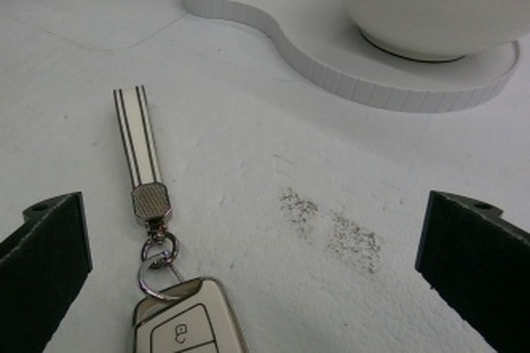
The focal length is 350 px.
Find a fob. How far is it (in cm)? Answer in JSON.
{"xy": [189, 345], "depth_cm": 10.9}
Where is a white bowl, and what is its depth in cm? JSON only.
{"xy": [425, 29], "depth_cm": 19.1}
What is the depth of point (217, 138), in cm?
19.3
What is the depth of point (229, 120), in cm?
20.3
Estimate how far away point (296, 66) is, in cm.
23.5
